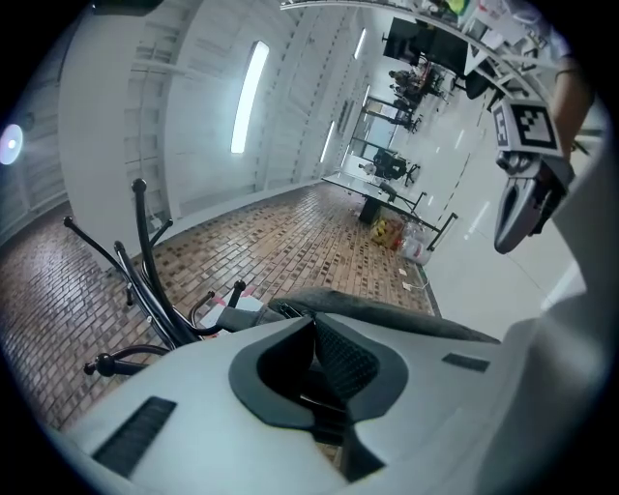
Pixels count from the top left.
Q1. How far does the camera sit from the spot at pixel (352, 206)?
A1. about 297.8 cm

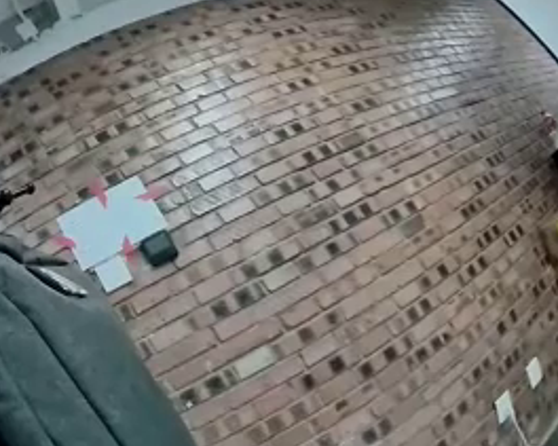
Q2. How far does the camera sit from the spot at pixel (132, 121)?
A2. about 107.9 cm

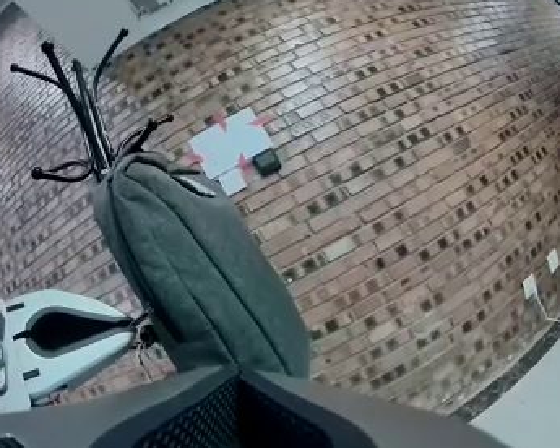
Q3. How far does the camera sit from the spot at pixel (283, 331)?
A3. about 27.5 cm

